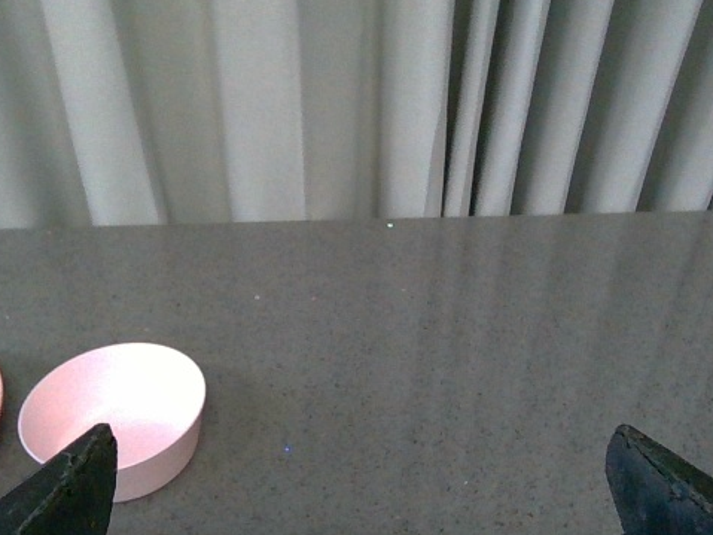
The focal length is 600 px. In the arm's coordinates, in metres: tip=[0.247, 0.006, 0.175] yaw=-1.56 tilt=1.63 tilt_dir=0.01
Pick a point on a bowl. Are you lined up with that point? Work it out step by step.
Bowl: at (142, 389)
Spot straight below the gripper: below the picture
Offset right in the picture: about -0.141 m
Offset up in the picture: about 0.282 m
Picture right, in the arm's axes = (cos(yaw), sin(yaw)) = (cos(-1.56), sin(-1.56)) = (0.011, -1.000)
Picture up, in the arm's axes = (-sin(yaw), cos(yaw)) = (1.000, 0.011)
Move = offset right * picture right + offset up * picture up = -0.141 * (0.011, -1.000) + 0.282 * (1.000, 0.011) = (0.280, 0.144) m
New position = tip + move = (0.247, 0.006) + (0.280, 0.144) = (0.527, 0.150) m
Length of the move = sqrt(0.280^2 + 0.144^2) = 0.315 m
Lined up (within 0.02 m)? 0.315 >= 0.02, so no
